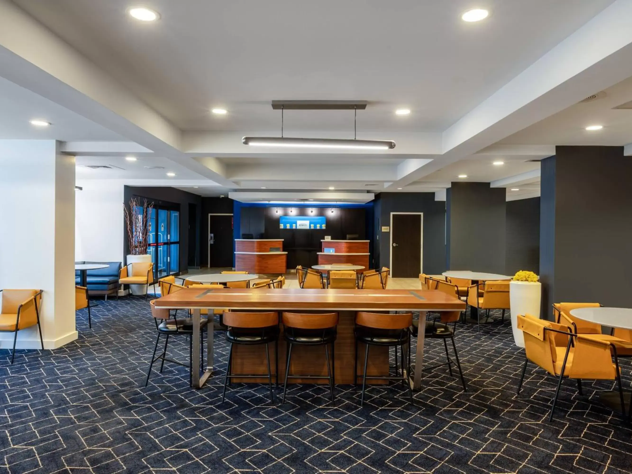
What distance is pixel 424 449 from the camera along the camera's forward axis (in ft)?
9.76

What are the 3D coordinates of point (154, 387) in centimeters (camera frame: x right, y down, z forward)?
(-171, 159, 407)

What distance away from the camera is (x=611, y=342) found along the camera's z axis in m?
3.60

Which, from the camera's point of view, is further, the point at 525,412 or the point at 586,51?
the point at 525,412

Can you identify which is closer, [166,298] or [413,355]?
[166,298]

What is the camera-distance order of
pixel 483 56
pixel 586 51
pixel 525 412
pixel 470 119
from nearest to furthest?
pixel 586 51 < pixel 483 56 < pixel 525 412 < pixel 470 119

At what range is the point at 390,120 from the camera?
4.89m

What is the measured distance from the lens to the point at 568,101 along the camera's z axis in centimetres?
324

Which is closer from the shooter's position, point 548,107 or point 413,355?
point 548,107

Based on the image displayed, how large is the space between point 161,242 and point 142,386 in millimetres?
8623

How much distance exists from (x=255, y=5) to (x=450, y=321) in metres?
3.33

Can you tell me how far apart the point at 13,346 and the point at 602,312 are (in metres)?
6.99

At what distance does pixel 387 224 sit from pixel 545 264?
7.61m

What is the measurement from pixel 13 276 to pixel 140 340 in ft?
6.41

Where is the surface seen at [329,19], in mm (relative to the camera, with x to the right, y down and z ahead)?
(83, -1391, 2493)

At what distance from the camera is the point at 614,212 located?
588 centimetres

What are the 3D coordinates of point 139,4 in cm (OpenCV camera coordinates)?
(-106, -140, 232)

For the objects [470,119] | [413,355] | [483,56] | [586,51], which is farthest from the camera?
[413,355]

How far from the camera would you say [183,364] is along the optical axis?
4275 mm

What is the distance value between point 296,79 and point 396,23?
1.17 metres

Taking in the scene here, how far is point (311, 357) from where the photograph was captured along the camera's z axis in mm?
4266

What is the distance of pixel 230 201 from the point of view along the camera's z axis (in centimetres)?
1616

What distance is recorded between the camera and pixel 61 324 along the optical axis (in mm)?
5573
